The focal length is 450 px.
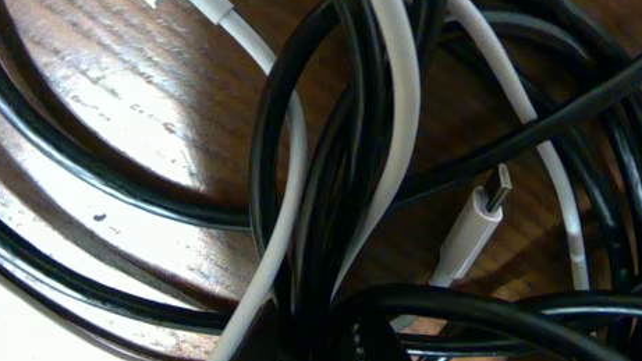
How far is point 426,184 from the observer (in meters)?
0.084

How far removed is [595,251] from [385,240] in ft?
0.163

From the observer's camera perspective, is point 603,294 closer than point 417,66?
No

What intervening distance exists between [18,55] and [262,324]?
0.203 ft

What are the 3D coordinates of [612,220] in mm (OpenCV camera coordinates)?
(59, 8, 91)

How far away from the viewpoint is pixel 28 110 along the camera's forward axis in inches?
3.04

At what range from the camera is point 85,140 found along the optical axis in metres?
0.082

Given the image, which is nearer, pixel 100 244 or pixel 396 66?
pixel 396 66

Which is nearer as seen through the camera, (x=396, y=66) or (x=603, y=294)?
(x=396, y=66)

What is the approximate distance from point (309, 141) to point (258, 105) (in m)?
0.012

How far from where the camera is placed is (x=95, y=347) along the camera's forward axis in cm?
10.2

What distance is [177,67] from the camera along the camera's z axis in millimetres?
77

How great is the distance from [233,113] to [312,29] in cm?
2.2

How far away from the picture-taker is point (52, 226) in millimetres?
88

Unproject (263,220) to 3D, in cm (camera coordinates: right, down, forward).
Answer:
(-1.0, 0.7, 8.1)

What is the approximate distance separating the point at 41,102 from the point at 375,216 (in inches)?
2.44

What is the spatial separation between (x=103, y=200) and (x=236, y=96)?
33mm

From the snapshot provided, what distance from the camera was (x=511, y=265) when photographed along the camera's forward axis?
0.102 metres

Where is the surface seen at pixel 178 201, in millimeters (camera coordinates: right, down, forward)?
(-27, 4, 87)

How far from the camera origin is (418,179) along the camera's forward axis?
84 millimetres

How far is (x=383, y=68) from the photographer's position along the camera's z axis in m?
0.067
